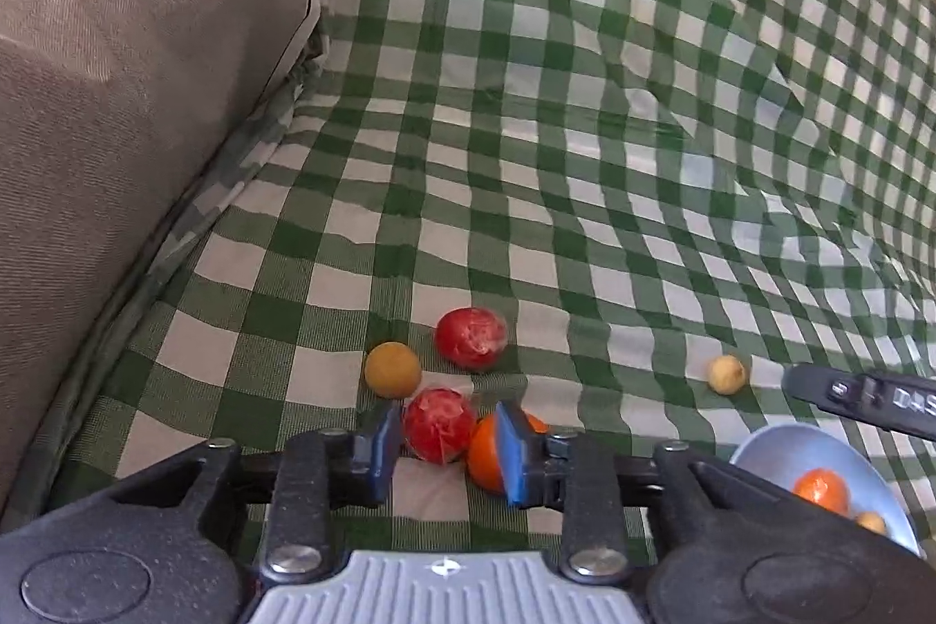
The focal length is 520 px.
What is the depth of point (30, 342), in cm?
13.5
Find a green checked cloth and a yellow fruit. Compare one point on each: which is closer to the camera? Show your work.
Green checked cloth: at (601, 137), depth ≈ 46.6 cm
Yellow fruit: at (392, 368), depth ≈ 22.7 cm
Comparison: 22.7 < 46.6
Closer: yellow fruit
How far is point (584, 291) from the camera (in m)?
0.336
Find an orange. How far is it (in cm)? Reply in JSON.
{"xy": [822, 489], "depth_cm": 21.6}
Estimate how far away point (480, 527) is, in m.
0.197
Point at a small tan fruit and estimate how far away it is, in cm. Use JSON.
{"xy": [727, 373], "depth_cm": 29.7}
